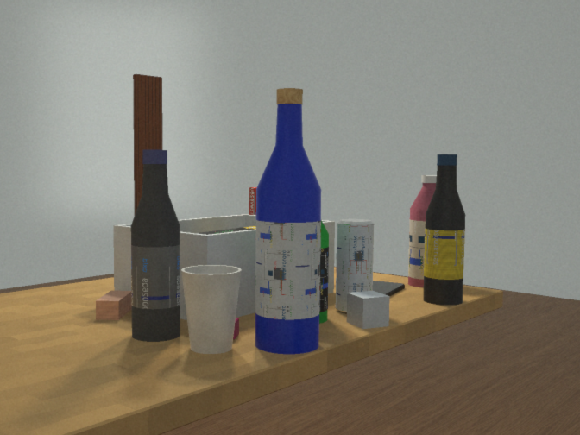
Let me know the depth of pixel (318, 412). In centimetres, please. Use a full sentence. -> Pixel (318, 412) is at a depth of 278.7 cm.
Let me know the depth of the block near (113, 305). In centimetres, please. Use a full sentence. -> The block near (113, 305) is at a depth of 89.8 cm.
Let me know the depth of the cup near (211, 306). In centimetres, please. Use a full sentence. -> The cup near (211, 306) is at a depth of 73.9 cm.
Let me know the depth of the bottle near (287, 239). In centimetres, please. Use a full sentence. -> The bottle near (287, 239) is at a depth of 74.4 cm.
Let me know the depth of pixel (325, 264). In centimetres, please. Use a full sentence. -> Pixel (325, 264) is at a depth of 90.4 cm.
